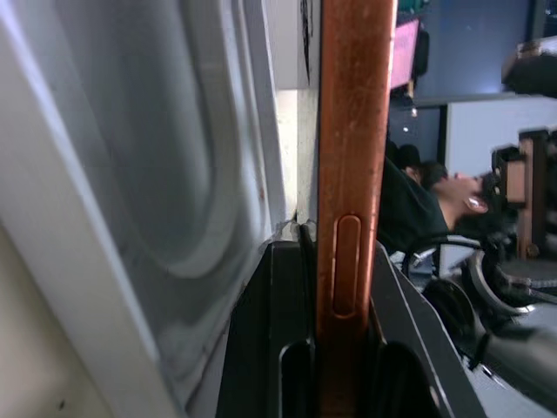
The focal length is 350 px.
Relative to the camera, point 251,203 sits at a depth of 180 mm.
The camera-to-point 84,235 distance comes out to 71 mm.
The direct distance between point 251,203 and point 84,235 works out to 113 mm.
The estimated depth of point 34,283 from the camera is 73 mm.
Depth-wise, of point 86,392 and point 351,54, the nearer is point 351,54.
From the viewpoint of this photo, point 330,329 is 60 mm away.
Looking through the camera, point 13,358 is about 70 mm away.
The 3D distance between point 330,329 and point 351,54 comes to 45 mm.
